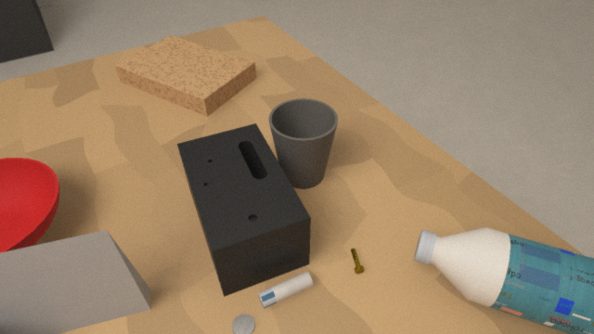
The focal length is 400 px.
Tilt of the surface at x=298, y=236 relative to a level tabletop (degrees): 90
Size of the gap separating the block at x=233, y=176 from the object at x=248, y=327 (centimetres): 2.4
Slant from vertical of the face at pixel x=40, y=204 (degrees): 53
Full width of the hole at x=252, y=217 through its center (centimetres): 0.8
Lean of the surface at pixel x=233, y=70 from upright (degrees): 89
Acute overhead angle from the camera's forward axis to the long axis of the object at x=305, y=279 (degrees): 64
